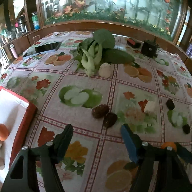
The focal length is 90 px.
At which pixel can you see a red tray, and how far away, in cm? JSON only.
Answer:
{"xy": [29, 116], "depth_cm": 12.4}

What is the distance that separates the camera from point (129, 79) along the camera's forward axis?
205 millimetres

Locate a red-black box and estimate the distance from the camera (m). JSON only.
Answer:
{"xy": [133, 42], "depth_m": 0.302}

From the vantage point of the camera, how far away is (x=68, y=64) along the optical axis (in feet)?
0.757

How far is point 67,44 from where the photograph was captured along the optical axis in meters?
0.310

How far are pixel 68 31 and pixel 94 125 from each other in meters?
0.509

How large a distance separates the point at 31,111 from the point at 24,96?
3.06 inches

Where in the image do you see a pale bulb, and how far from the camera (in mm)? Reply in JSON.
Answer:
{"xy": [105, 70], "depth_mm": 187}

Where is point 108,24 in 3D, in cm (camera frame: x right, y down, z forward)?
(13.6, -80.3, 77.4)

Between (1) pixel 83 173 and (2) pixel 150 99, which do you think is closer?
(1) pixel 83 173

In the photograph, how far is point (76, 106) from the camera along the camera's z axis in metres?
0.161

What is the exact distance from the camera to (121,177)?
0.093 m

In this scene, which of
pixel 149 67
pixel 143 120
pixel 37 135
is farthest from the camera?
pixel 149 67

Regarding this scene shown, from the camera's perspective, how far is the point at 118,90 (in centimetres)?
18.4

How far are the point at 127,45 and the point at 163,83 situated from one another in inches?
8.44

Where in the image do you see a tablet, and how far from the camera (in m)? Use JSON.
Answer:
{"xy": [46, 48], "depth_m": 0.286}

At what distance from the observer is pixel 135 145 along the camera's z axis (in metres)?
0.069

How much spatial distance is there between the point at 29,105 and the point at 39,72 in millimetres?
135

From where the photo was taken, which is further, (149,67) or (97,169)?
(149,67)

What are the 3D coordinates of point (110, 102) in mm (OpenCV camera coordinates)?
(27, 11, 168)

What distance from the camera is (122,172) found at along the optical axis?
9.9 cm
